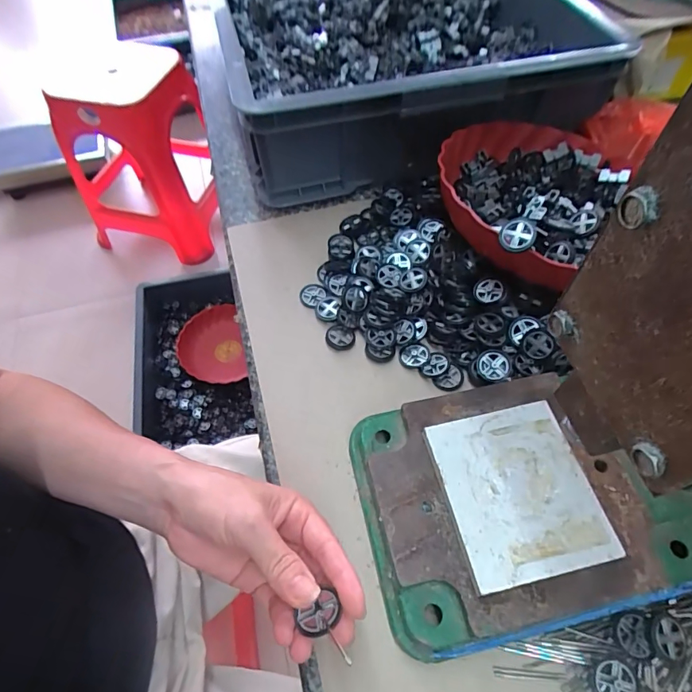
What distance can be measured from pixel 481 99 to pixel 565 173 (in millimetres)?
123

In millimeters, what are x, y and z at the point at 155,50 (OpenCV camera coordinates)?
(-915, -1420, 2150)

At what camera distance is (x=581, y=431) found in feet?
0.63

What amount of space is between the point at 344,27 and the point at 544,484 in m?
0.67

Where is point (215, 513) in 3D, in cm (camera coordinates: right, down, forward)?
(-7.5, 9.6, 25.8)

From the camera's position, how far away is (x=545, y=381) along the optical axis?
0.35 m

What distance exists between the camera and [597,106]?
0.49 m

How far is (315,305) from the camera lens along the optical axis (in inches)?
17.13

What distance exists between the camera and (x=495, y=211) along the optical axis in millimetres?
402

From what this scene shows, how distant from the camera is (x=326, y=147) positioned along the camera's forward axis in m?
0.47

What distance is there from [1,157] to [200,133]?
2.244ft

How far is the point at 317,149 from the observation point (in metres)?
0.47

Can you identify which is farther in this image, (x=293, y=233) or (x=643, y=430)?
(x=293, y=233)

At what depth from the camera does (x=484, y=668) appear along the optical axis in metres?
0.28

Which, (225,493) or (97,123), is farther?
(97,123)

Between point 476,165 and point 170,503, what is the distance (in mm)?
404

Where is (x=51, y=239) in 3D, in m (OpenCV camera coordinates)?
(-0.986, -0.358, 1.497)

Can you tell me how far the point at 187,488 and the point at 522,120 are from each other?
0.50 meters

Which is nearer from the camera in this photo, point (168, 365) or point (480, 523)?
point (480, 523)

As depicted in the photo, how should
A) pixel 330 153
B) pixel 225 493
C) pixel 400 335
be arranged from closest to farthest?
1. pixel 225 493
2. pixel 400 335
3. pixel 330 153

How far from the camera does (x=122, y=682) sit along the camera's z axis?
33.9 centimetres

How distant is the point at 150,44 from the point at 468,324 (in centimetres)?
241.8

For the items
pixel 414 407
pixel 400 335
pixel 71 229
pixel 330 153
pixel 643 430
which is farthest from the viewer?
pixel 71 229
